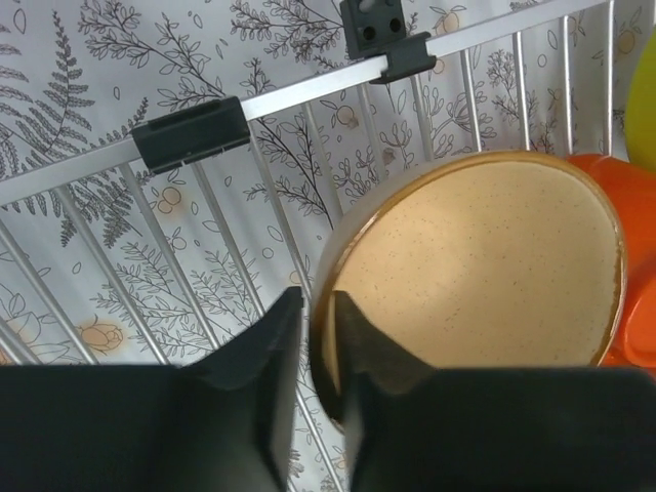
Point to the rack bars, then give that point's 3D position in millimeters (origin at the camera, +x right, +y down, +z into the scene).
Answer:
(298, 97), at (-7, -48, 128)

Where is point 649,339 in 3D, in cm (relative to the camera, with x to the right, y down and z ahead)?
(13.5, 3.7, 16.3)

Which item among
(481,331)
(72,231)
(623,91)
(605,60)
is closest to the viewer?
(481,331)

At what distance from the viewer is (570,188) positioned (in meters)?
0.128

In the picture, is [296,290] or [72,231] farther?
[72,231]

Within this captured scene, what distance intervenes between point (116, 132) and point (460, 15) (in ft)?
0.572

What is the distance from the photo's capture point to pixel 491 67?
0.695ft

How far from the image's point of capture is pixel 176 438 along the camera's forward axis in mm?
37

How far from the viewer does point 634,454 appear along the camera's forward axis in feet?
0.096

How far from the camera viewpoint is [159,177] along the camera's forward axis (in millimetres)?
188

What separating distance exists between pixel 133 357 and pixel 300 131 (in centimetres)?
14.9

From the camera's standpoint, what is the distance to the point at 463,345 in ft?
0.545

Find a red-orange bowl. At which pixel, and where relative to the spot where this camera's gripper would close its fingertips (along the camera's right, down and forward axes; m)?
(636,256), offset (0.124, -0.015, 0.005)

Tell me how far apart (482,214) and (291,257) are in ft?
0.355

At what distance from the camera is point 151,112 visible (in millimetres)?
178

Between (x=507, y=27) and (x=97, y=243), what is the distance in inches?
7.62

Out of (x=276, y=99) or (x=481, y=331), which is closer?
(x=276, y=99)

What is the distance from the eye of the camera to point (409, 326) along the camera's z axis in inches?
6.31

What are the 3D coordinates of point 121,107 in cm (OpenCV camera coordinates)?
(-8.7, -6.2, 17.4)
